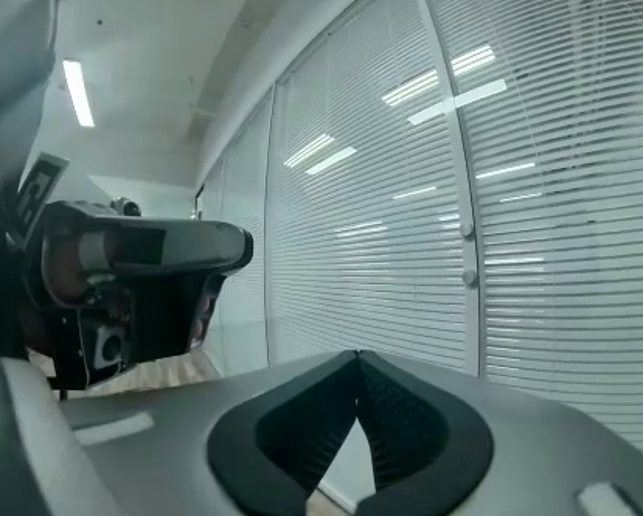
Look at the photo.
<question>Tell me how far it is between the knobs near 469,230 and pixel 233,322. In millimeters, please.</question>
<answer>1591 mm</answer>
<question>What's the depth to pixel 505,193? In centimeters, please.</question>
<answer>37.0 cm</answer>
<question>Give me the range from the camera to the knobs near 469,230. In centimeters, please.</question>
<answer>42.2 cm</answer>
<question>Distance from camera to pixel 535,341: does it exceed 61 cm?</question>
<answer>No</answer>
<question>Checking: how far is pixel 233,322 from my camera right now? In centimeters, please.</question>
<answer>161.7 cm</answer>
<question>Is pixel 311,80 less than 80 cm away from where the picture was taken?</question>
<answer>No</answer>
